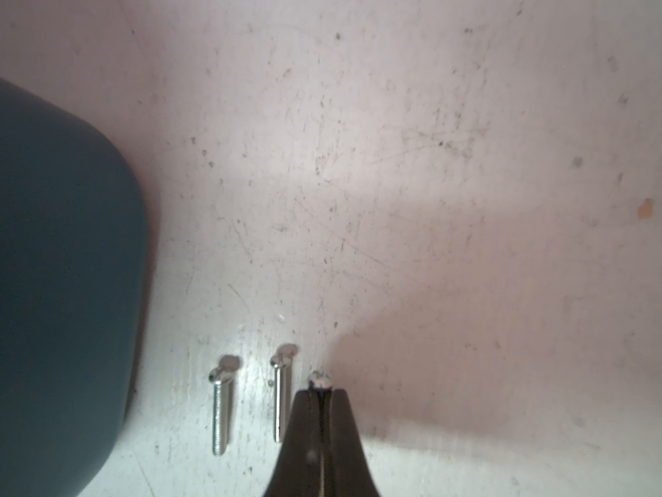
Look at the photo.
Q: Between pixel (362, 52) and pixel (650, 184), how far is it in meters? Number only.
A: 0.109
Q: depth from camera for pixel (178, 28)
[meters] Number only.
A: 0.107
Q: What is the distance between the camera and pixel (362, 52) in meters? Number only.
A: 0.102
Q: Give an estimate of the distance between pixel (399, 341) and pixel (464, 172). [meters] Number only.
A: 0.063
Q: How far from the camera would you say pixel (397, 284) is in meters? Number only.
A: 0.105
